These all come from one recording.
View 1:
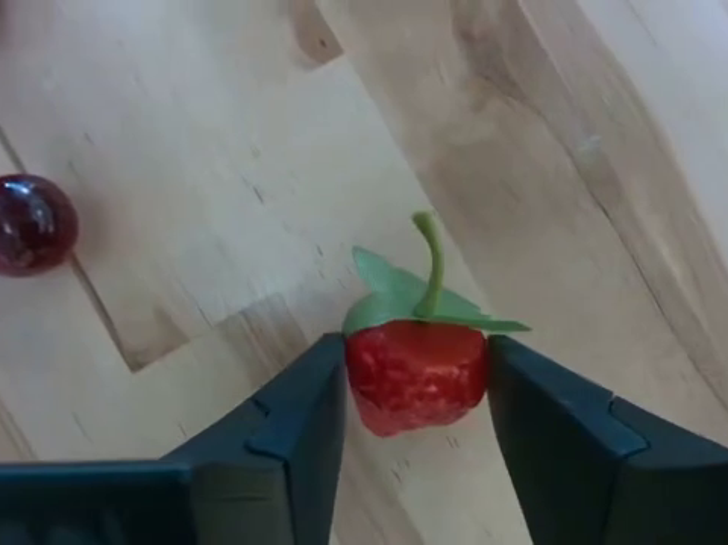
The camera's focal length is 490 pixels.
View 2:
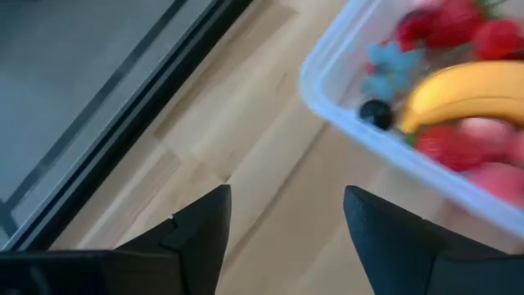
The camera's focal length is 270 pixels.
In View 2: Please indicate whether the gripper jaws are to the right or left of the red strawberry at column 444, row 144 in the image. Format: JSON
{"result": "left"}
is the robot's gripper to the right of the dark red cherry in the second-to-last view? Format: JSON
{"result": true}
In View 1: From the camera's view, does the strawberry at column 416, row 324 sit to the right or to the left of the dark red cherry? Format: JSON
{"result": "right"}
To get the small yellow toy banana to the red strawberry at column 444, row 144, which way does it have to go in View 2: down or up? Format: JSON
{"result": "down"}
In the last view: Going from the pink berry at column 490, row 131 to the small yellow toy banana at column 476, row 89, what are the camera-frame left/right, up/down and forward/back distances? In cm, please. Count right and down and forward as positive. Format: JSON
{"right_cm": -0.4, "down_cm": -2.6, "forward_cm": 0.6}
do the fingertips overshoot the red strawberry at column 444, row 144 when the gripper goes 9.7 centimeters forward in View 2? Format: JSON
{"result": true}
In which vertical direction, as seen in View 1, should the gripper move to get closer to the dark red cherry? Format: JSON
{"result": "up"}
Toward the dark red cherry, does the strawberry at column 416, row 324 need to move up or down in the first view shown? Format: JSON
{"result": "up"}
